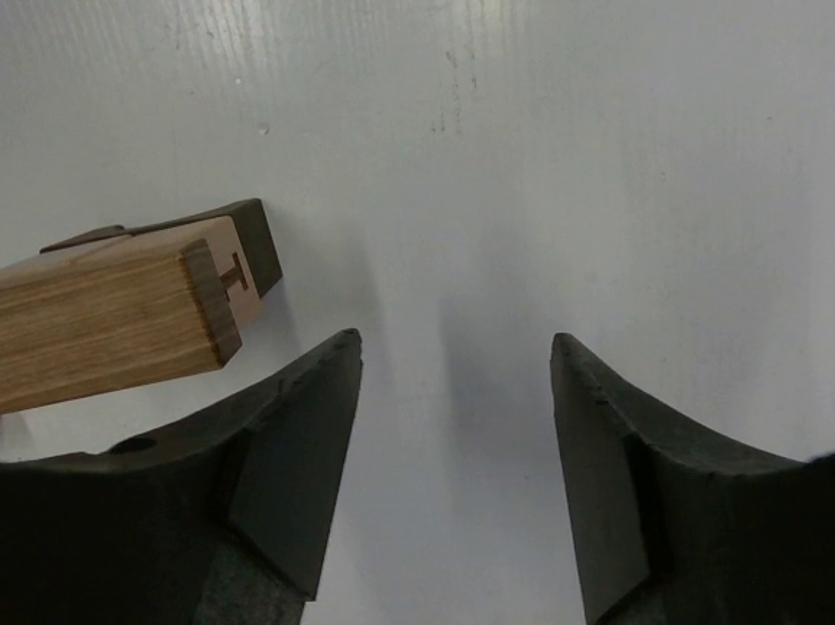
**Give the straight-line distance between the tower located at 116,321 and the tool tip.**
Roughly 80 mm

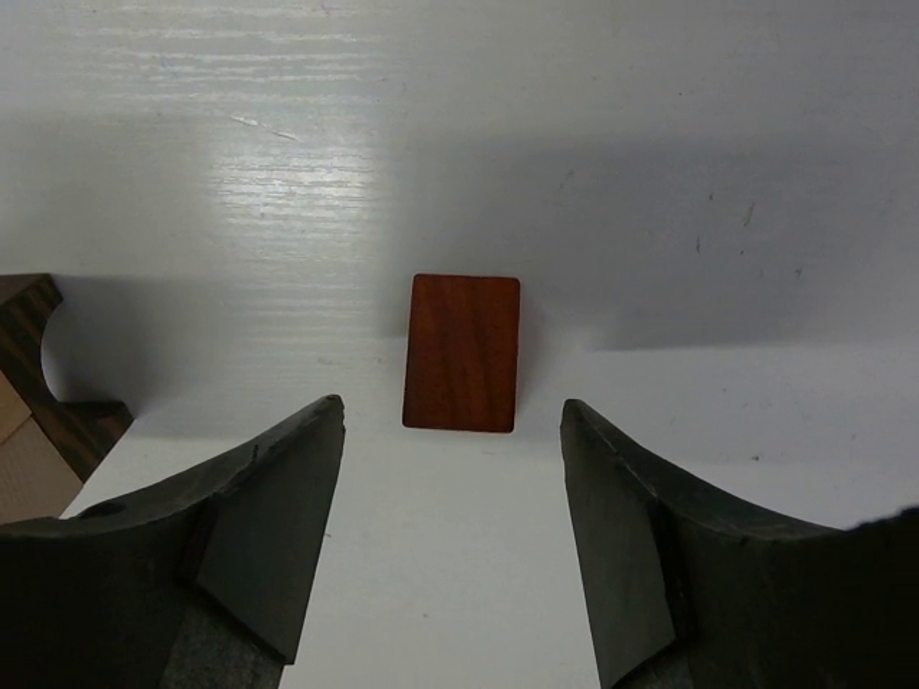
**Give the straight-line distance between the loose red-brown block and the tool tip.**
Roughly 17 mm

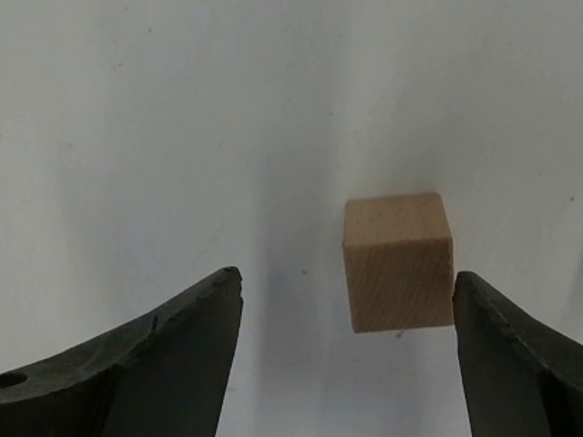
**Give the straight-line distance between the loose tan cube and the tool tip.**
Roughly 15 mm

